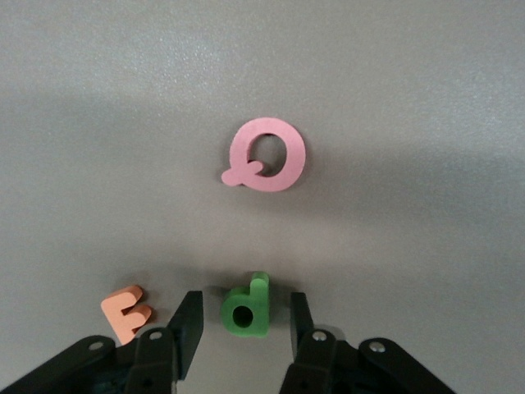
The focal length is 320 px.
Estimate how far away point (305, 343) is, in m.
0.11
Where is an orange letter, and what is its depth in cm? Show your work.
Pixel: (127, 313)
Edge pixels: (110, 323), (144, 304)
Span in pixels = sqrt((144 - 110)**2 + (323 - 304)**2) = 39 px
Physical span ~ 1.9 cm
Distance = focal length * physical span / span in pixels = 320 * 1.9 / 39 = 15.6 cm
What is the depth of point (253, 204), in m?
0.15
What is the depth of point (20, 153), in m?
0.15
